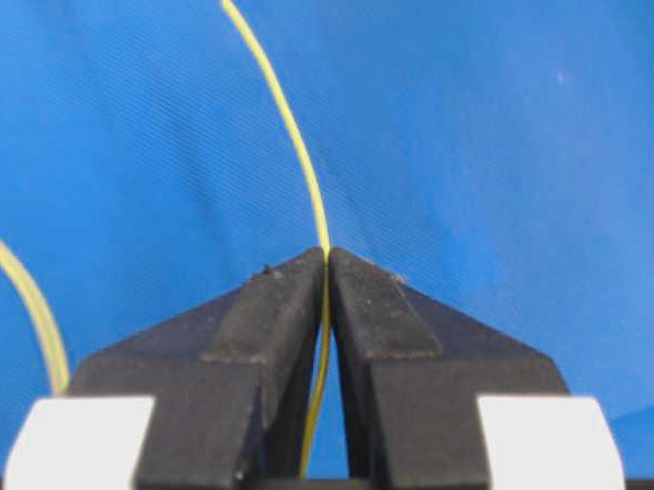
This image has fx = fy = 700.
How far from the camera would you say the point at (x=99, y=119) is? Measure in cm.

21.6 cm.

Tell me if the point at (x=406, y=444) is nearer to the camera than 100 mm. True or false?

True.

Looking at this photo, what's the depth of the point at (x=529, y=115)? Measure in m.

0.231 m.

